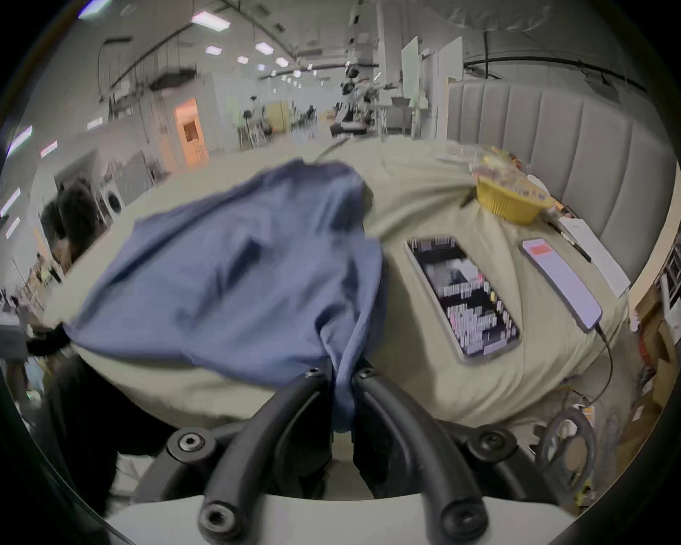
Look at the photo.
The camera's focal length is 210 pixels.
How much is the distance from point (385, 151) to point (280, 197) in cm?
44.0 centimeters.
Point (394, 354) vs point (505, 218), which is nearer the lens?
Point (394, 354).
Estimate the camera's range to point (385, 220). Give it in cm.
27.6 centimeters.
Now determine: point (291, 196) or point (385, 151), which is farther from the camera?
Point (385, 151).
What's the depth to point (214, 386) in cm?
13.0 centimeters.
